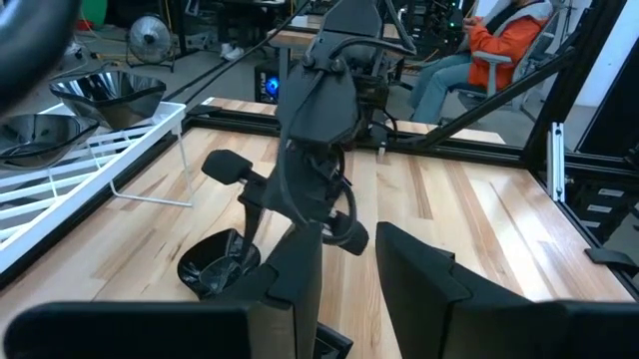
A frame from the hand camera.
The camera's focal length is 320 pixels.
end effector to the rack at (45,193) axial: 0.145 metres.
the glossy black rounded mini plate at (38,136) sideways correction: Left 0.276 metres.
the glossy black rounded mini plate at (38,136) ahead of fingertips along the tool axis: 0.199 metres.
fingertip-to-rack lateral offset: Left 0.236 metres.
